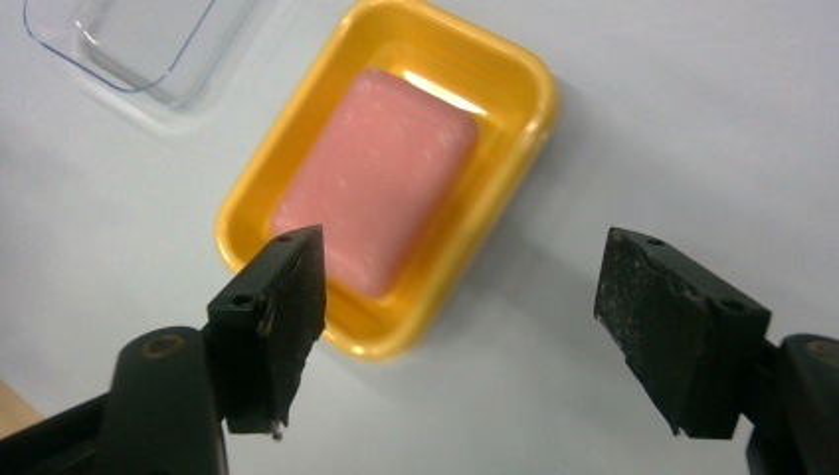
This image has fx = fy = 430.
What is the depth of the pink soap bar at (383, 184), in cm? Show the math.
True size ≈ 5.0 cm
Endpoints: (316, 142), (428, 212)
Size in pixels = √((428 - 316)² + (212 - 142)²) = 132 px
Distance = focal length × true size / size in pixels = 430 × 5.0 / 132 = 16.3 cm
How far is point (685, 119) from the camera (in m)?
0.18
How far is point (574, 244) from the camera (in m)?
0.18
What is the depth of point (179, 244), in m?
0.21
